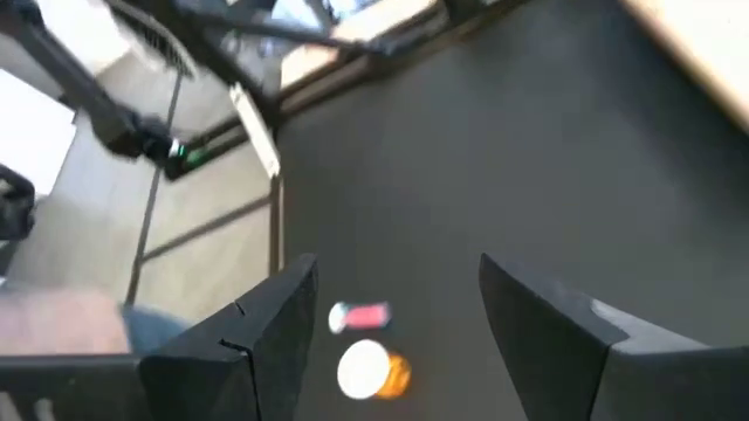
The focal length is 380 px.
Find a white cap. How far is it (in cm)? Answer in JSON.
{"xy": [365, 360], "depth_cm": 34.6}
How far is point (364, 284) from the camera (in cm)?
46.2
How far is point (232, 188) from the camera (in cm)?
236.7
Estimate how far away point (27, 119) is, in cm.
400.0
